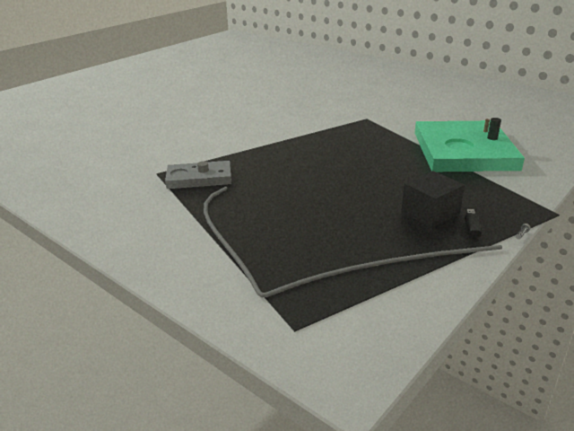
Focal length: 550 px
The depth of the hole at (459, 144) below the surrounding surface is 0.2 inches.
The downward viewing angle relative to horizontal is 31 degrees.
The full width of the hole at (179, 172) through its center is 0.9 inches.
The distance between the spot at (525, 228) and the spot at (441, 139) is 8.8 inches.
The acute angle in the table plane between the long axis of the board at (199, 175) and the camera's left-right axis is 7 degrees.
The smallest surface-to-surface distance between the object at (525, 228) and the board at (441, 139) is 5.7 inches.
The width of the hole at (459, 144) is 1.5 inches.
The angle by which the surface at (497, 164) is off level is 90 degrees.
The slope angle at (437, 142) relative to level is 0 degrees.
